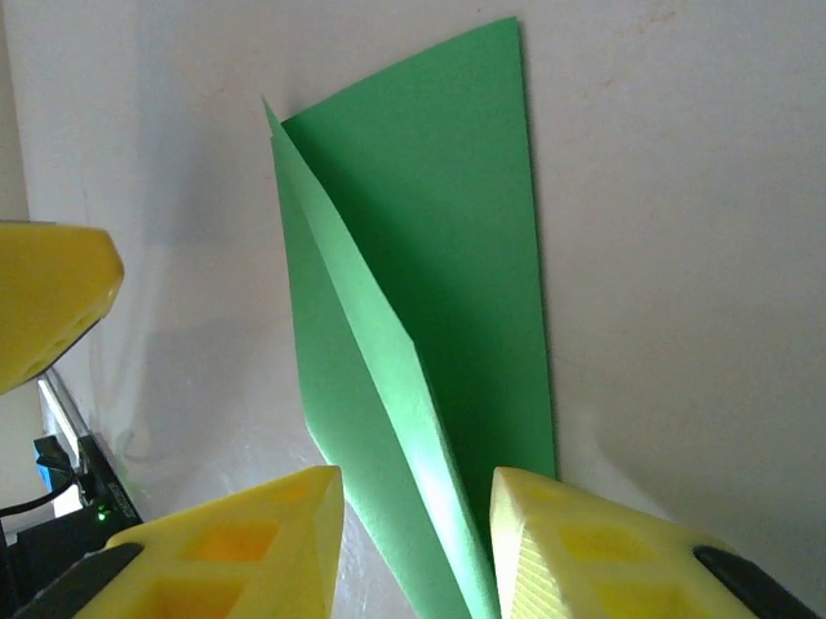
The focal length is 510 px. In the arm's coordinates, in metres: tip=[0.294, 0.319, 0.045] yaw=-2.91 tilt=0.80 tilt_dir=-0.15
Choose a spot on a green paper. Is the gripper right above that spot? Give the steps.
Green paper: at (411, 226)
Where the gripper would land: (509, 439)
Gap right in the picture: about -0.030 m
Gap up in the picture: about 0.047 m
Picture right, in the arm's axes = (cos(yaw), sin(yaw)) = (cos(-2.91), sin(-2.91)) = (-0.973, -0.230)
Picture up, in the arm's axes = (-sin(yaw), cos(yaw)) = (0.230, -0.973)
Move = gap right * picture right + gap up * picture up = -0.030 * (-0.973, -0.230) + 0.047 * (0.230, -0.973) = (0.040, -0.039) m
New position = tip + move = (0.294, 0.319) + (0.040, -0.039) = (0.334, 0.280) m
Distance to move = sqrt(0.040^2 + (-0.039)^2) = 0.056 m
Lined up (within 0.02 m)? 0.056 >= 0.02, so no
